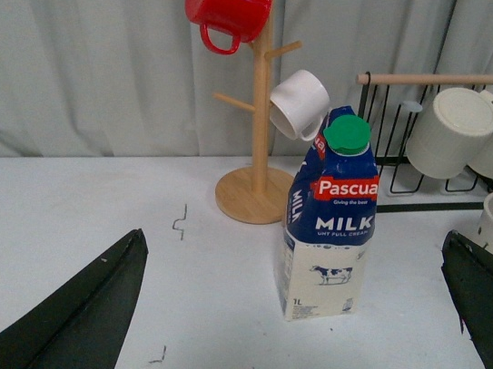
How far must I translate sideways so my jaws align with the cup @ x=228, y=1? About 0.034 meters to the left.
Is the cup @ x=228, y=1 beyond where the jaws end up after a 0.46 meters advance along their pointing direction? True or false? false
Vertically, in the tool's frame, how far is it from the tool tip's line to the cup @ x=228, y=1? You need 0.026 meters up.
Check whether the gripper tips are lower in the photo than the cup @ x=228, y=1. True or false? True.
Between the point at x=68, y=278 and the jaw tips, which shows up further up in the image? In the image, the jaw tips appear further up.
